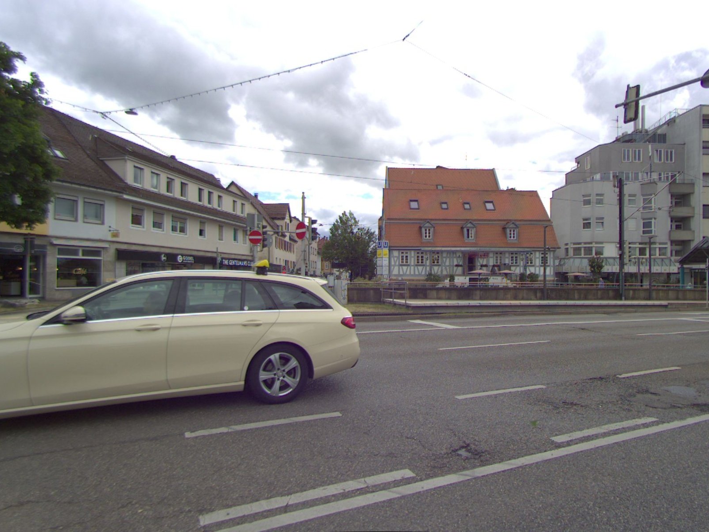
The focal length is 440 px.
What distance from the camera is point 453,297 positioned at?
2121 cm

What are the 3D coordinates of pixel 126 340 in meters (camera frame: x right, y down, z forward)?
(-2.20, 0.70, 4.40)

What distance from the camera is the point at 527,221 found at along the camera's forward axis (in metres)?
46.7

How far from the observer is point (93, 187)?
28.3 m

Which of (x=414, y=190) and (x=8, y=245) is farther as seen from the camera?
(x=414, y=190)

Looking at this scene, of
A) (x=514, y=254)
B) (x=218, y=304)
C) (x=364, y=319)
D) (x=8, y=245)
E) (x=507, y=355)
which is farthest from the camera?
(x=514, y=254)

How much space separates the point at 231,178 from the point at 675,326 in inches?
2141

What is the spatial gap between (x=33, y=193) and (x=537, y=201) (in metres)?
45.8

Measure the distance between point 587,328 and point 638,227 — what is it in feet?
168

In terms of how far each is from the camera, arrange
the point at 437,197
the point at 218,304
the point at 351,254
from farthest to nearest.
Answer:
the point at 351,254 > the point at 437,197 > the point at 218,304

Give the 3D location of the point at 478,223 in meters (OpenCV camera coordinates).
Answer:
(13.46, -4.39, 46.54)

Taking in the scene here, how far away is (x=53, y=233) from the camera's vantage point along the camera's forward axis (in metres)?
27.0

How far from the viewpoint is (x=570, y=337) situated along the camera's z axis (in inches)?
380

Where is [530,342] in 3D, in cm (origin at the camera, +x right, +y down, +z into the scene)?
(375, 157, 906)

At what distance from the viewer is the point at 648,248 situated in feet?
188

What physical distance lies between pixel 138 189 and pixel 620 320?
101 ft

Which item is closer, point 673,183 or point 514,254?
point 514,254

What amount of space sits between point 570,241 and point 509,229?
14.4 meters

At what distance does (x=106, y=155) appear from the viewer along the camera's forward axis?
31745mm

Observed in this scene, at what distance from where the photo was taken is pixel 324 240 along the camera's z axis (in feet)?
199

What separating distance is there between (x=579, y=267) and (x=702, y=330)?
151 feet

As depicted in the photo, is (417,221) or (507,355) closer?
(507,355)

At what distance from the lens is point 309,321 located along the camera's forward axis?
17.0ft
